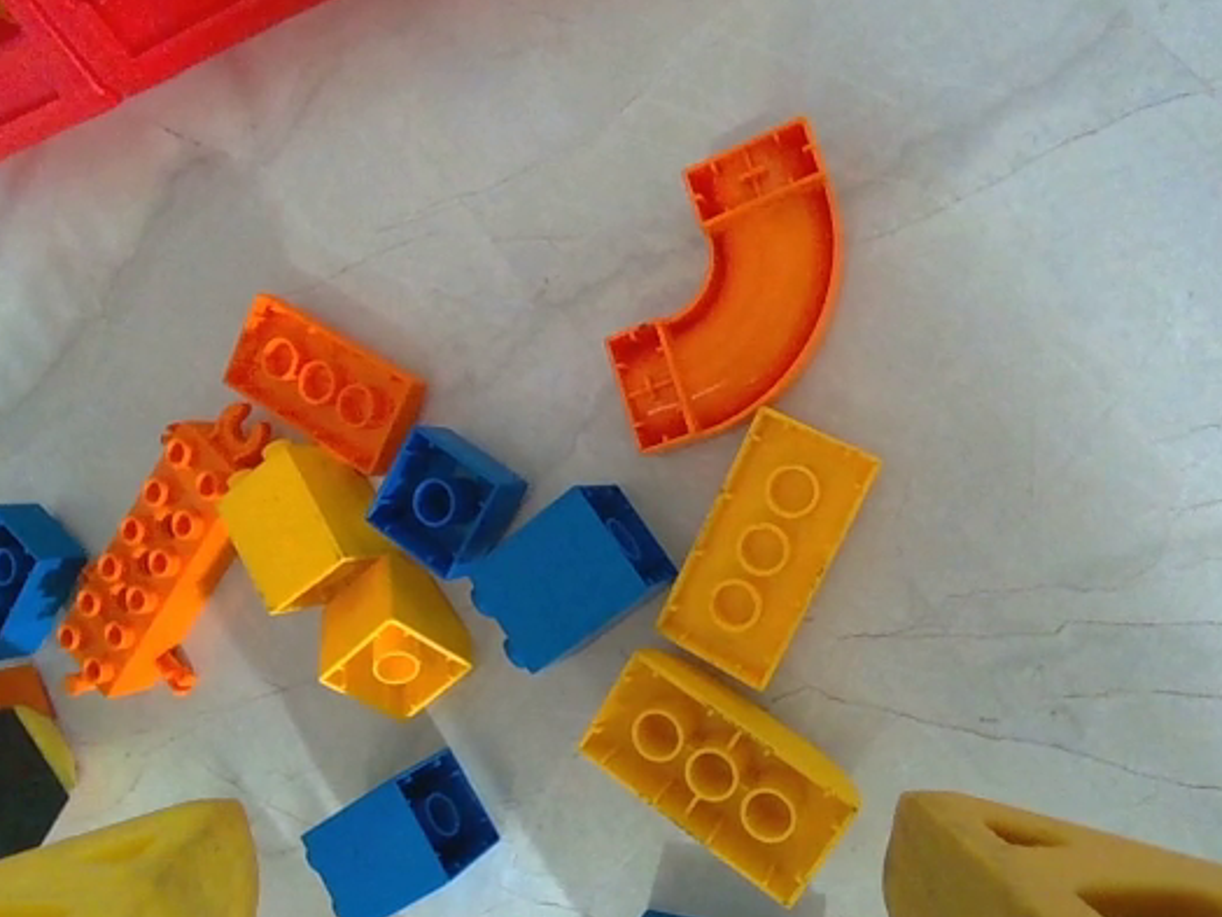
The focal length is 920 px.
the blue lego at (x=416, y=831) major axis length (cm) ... 4.9
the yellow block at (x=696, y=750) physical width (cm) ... 3.5
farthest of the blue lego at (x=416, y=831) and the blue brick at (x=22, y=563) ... blue brick
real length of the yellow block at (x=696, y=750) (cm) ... 6.4
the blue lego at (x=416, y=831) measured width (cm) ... 3.0
